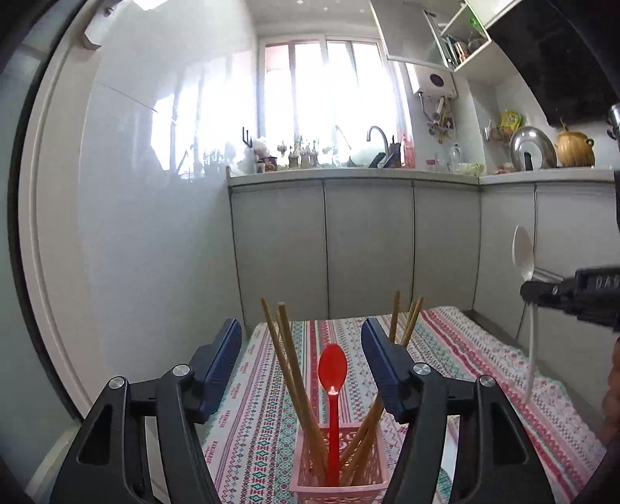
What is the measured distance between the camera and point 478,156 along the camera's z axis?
1.149 metres

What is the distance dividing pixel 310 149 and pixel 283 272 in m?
0.947

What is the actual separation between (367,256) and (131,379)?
0.956 m

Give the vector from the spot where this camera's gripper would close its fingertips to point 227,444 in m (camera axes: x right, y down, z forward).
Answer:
(-0.103, 0.217, 0.115)

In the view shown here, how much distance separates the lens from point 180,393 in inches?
2.47

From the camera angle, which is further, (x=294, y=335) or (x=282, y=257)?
(x=282, y=257)

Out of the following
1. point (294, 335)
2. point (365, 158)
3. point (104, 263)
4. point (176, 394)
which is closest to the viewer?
point (176, 394)

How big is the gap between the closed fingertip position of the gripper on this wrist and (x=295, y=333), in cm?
46.4

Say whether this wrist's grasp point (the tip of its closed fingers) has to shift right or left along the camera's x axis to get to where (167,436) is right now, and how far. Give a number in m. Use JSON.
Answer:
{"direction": "left", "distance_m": 0.036}

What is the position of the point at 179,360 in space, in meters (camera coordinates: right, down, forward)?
(-0.320, 0.256, 0.525)

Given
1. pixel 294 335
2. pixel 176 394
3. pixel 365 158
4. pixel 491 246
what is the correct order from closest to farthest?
pixel 176 394 → pixel 294 335 → pixel 491 246 → pixel 365 158

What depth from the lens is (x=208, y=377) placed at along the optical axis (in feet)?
0.239

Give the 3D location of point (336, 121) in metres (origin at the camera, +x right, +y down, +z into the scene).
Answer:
(0.254, -1.043, 1.532)

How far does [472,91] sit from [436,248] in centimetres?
123.3

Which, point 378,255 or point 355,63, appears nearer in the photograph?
point 378,255

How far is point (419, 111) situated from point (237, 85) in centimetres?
126.3

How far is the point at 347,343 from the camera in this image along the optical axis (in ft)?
1.699

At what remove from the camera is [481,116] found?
102.8cm

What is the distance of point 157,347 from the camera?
439mm

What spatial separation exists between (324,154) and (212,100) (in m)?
0.944

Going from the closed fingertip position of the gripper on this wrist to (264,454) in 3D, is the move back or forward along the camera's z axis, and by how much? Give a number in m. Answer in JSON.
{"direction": "forward", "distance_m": 0.103}

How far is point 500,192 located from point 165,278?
4.308 ft

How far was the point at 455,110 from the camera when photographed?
124.9cm

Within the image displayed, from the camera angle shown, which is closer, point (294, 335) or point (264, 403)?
point (264, 403)

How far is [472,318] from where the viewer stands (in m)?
1.073

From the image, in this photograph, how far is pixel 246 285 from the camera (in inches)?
42.06

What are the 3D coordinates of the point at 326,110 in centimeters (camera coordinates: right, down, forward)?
(17.9, -114.0, 152.4)
